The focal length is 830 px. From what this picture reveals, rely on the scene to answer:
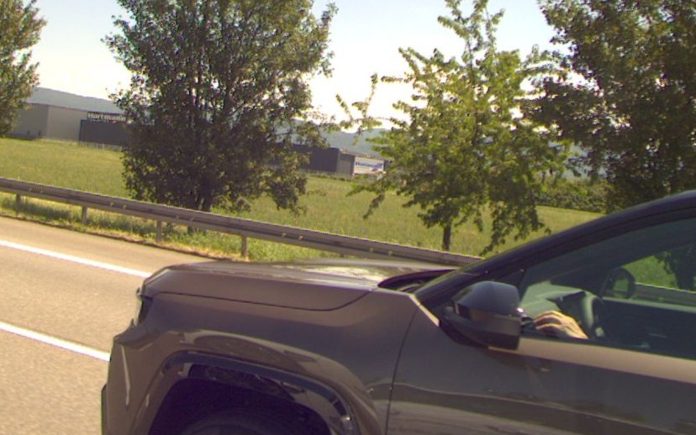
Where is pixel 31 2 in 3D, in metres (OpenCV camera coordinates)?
(-10.21, -6.66, 25.72)

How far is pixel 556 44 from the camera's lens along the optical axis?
17514 mm

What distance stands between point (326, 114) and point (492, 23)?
4348mm

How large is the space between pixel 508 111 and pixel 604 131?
254cm

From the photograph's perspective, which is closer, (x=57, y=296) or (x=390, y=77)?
(x=57, y=296)

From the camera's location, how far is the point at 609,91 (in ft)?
53.7

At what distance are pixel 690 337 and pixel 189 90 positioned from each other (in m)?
18.6

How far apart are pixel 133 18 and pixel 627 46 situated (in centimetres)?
1204

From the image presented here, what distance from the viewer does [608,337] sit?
2621 millimetres

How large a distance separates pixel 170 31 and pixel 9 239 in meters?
8.20

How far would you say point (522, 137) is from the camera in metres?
17.8

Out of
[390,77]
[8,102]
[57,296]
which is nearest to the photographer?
[57,296]

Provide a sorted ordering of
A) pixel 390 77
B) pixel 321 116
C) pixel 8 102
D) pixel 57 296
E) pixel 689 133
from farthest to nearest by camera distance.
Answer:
1. pixel 8 102
2. pixel 321 116
3. pixel 390 77
4. pixel 689 133
5. pixel 57 296

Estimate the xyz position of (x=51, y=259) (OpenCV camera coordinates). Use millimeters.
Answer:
(-4220, 573, 11507)

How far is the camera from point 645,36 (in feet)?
53.4

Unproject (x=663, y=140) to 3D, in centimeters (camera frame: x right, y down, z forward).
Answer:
(597, -144, 1640)

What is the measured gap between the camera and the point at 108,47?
67.6ft

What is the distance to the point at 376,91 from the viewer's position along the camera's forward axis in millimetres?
20677

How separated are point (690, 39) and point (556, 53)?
4.34 m

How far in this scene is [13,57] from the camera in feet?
88.6

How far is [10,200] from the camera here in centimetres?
2140

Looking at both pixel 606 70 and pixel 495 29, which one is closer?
pixel 606 70

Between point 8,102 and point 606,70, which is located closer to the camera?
point 606,70
